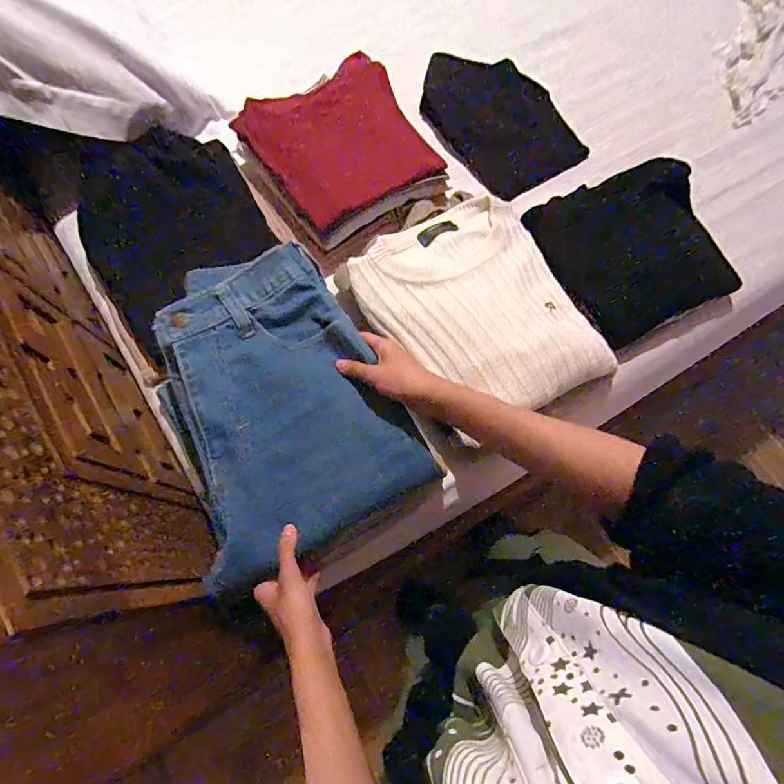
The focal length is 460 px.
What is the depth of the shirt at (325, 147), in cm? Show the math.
Edge pixels: (247, 149), (387, 72)
True span ≈ 22.3 cm
Apparent span = √((387 - 247)² + (149 - 72)²) = 160 px
Depth = focal length × true span / apparent span = 460 × 22.3 / 160 = 64.1 cm
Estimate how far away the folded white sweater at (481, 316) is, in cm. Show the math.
Edge pixels: (412, 226), (541, 407)
True span ≈ 27.1 cm
Apparent span = √((541 - 412)² + (407 - 226)²) = 222 px
Depth = focal length × true span / apparent span = 460 × 27.1 / 222 = 56.2 cm
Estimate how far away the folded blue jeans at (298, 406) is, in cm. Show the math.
Edge pixels: (189, 272), (343, 535)
True span ≈ 31.1 cm
Apparent span = √((343 - 189)² + (535 - 272)²) = 305 px
Depth = focal length × true span / apparent span = 460 × 31.1 / 305 = 46.9 cm
